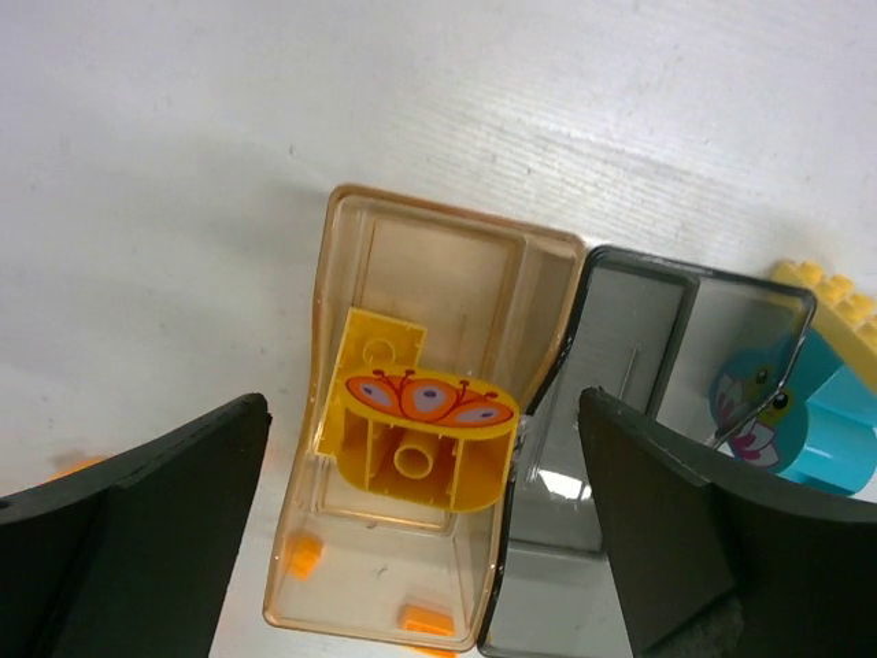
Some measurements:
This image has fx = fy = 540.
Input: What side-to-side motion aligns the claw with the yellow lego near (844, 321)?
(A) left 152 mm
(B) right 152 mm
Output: (B) right 152 mm
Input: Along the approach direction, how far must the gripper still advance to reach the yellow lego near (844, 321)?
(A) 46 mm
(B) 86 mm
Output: (A) 46 mm
